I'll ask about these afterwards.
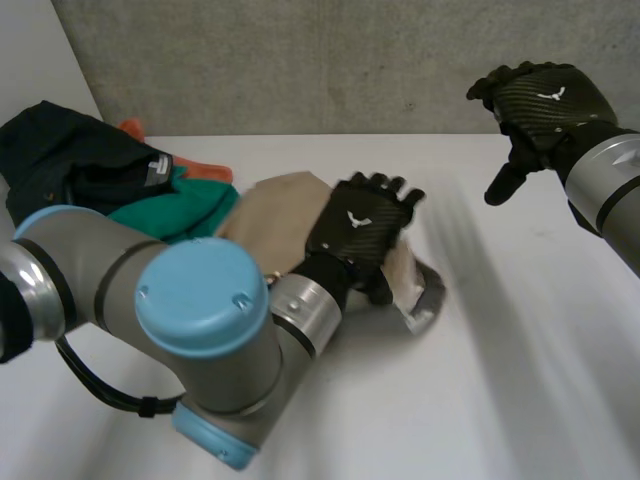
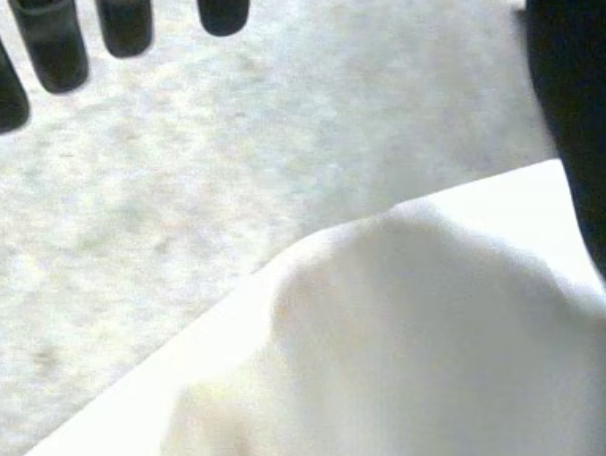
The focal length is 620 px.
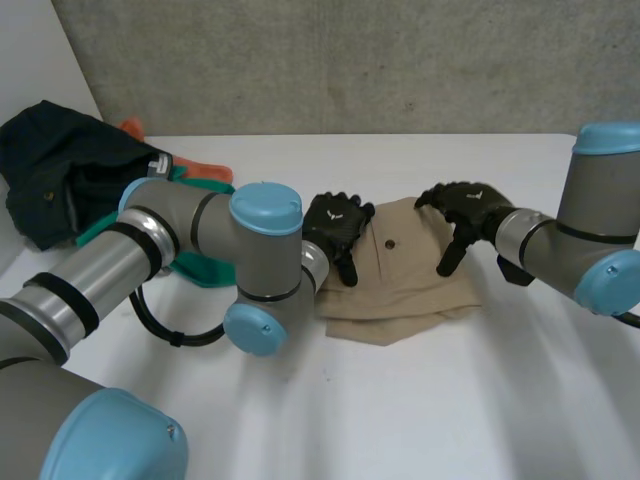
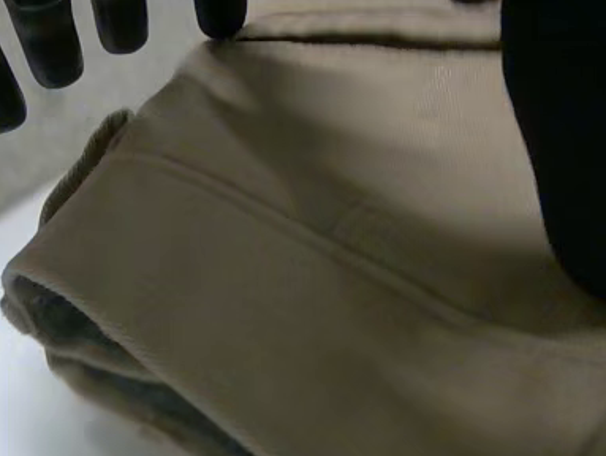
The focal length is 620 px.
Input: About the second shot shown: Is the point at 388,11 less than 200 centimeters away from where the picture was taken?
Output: yes
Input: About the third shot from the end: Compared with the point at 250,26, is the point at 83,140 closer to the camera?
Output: yes
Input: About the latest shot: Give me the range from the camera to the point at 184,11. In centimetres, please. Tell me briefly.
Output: 66 centimeters from the camera.
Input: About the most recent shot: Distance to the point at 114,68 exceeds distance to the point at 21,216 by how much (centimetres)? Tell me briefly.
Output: Around 11 centimeters deeper.
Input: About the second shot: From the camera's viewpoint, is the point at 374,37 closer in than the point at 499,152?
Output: yes
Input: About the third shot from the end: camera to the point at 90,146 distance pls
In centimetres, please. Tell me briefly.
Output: Approximately 74 centimeters.
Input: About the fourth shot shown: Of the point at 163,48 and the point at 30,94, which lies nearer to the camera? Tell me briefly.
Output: The point at 30,94, it seems.
